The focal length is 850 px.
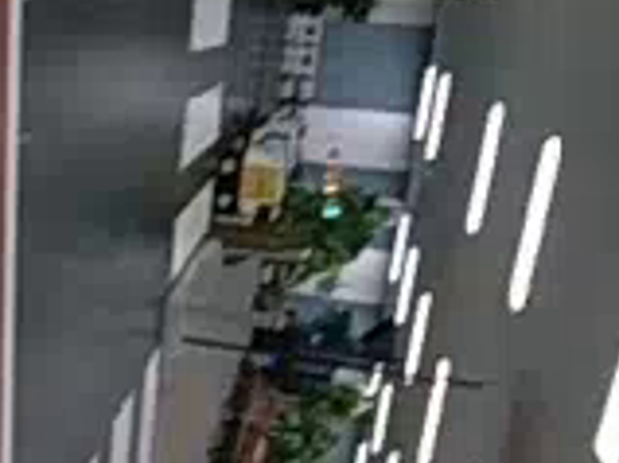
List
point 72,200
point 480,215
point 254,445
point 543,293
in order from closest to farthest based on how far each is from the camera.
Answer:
point 72,200 → point 543,293 → point 480,215 → point 254,445

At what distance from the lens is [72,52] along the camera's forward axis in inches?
142.89

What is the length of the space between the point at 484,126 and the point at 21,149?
6.737 m

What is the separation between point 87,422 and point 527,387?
301.8 centimetres

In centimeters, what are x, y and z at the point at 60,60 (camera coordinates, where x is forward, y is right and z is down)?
(347.8, -104.2, -72.1)

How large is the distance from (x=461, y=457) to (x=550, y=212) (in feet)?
8.148

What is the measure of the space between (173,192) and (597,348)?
3234 millimetres

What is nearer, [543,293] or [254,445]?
[543,293]

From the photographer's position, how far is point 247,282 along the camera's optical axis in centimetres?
1056.7

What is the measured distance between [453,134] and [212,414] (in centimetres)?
466.4

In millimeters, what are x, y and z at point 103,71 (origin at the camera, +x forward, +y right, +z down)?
(4210, -1038, -804)

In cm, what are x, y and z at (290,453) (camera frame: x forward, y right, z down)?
(1172.4, -28.1, 309.7)

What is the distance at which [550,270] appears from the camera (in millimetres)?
5976

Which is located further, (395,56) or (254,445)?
(395,56)

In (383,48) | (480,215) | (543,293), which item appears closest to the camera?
(543,293)

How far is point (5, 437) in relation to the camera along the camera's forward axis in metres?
3.298

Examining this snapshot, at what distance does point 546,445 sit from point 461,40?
7.545 metres

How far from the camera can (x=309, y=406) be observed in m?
12.959

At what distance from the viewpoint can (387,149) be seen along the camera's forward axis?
1547.0 cm

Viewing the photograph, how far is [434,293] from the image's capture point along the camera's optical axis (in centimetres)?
1071.9

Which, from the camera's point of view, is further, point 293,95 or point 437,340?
point 293,95

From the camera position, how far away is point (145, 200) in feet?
18.395

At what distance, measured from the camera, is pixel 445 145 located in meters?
11.622
